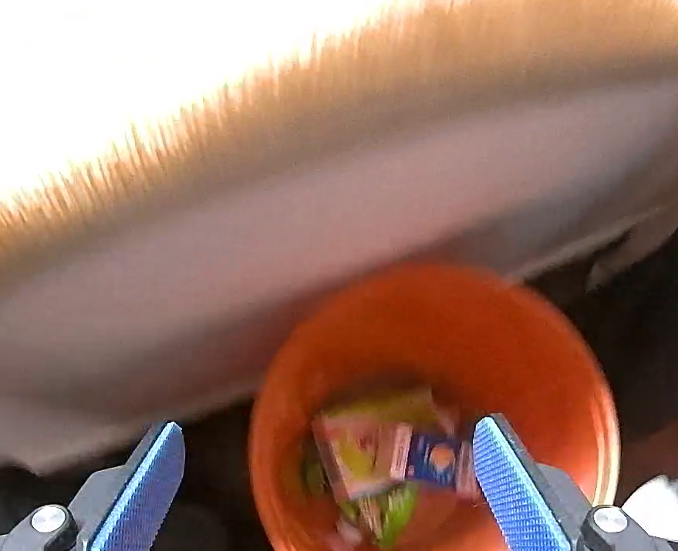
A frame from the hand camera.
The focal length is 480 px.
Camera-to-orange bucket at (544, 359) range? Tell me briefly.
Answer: 11.9 inches, roughly.
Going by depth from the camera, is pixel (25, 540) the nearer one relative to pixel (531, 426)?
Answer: Yes.
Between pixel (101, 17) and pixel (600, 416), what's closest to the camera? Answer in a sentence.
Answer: It's pixel (101, 17).
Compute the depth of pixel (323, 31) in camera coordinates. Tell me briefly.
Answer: Roughly 3.4 inches.
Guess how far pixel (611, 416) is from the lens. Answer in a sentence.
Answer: I'd say 10.1 inches.
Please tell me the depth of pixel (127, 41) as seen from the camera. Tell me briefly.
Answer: 3.0 inches from the camera.
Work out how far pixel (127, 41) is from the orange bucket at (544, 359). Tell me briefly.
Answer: Straight line: 12.1 inches.
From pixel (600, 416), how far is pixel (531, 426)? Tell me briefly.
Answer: Just about 3.5 inches.
